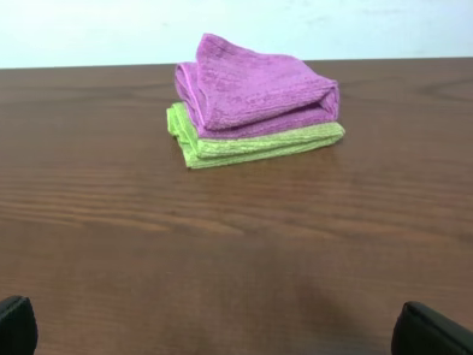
Q1. Depth reading at the lime yellow-green terry cloth at (210, 152)? Tell me briefly.
A1. Looks like 37.0 centimetres.

Q2. longest dimension the purple terry cloth at (254, 95)
Tell me briefly.
A2. 15.8 centimetres end to end.

Q3. If I'm looking through this camera, how far away is the purple terry cloth at (254, 95)? Answer in a sentence.
A3. The depth is 36.8 centimetres.

